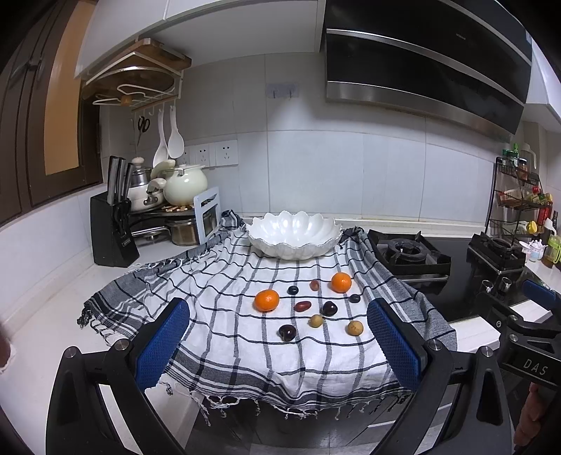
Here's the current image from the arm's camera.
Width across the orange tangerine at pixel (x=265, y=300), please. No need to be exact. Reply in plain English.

45 millimetres or so.

